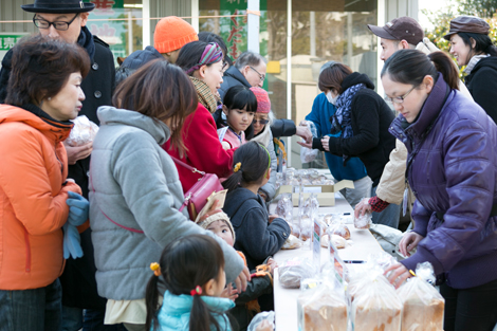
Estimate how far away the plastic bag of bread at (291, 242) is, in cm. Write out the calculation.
Endpoints: (283, 244), (302, 244)
Real size ≈ 11.2 cm
Size in pixels = 302 − 283 = 19 px
Focal length ≈ 480 px
Depth = focal length × real size / size in pixels = 480 × 11.2 / 19 = 282.9 cm
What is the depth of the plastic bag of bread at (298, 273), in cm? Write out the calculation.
Endpoints: (278, 272), (315, 272)
Real size ≈ 16.8 cm
Size in pixels = 315 − 278 = 37 px
Depth = focal length × real size / size in pixels = 480 × 16.8 / 37 = 217.9 cm
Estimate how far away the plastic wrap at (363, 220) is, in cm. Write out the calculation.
Endpoints: (353, 220), (371, 220)
Real size ≈ 11.4 cm
Size in pixels = 371 − 353 = 18 px
Depth = focal length × real size / size in pixels = 480 × 11.4 / 18 = 304.0 cm
